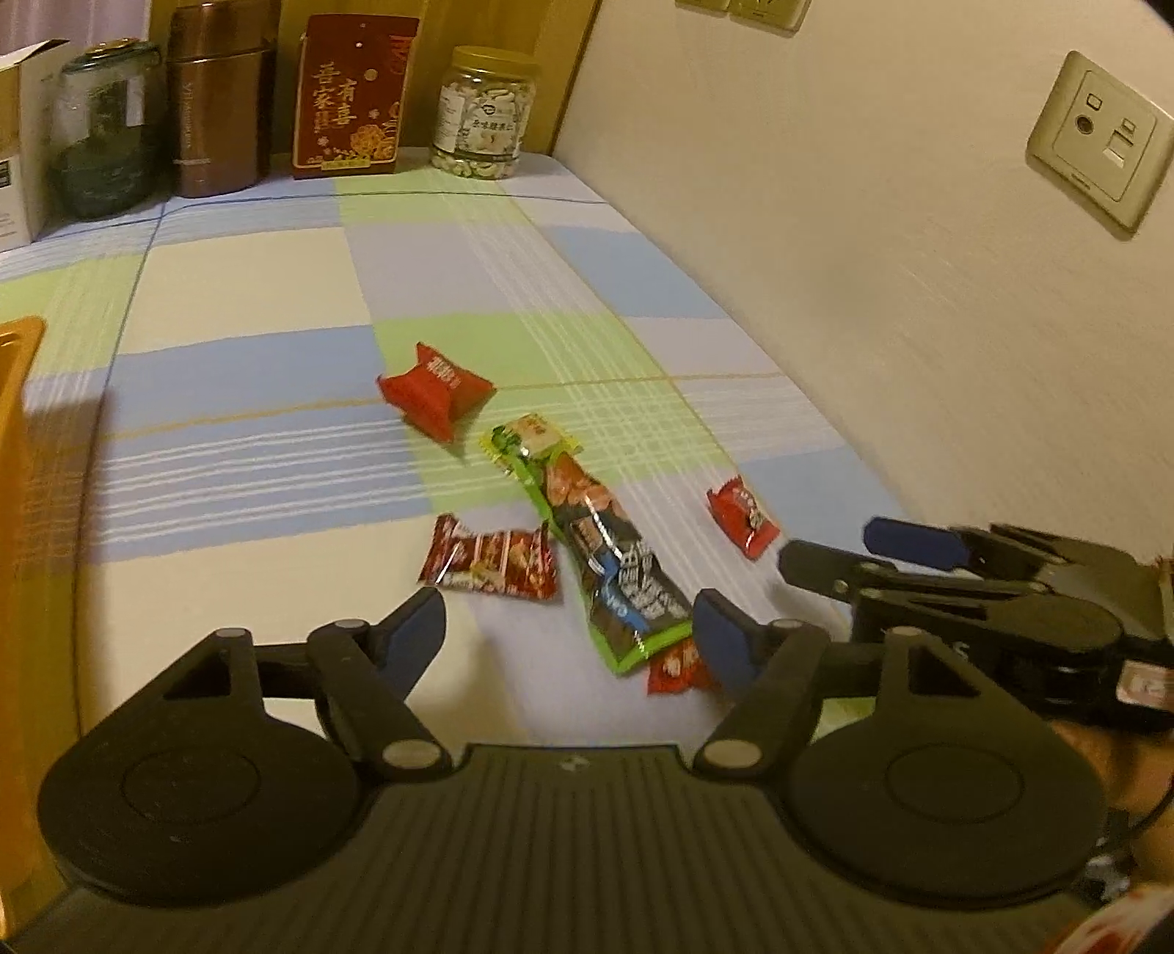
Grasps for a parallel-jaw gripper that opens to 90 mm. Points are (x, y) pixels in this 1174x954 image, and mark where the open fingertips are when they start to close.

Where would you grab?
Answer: [[693, 541], [762, 495]]

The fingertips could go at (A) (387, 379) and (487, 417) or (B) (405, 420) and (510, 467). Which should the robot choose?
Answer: A

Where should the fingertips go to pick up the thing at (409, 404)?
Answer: [[401, 462], [448, 351]]

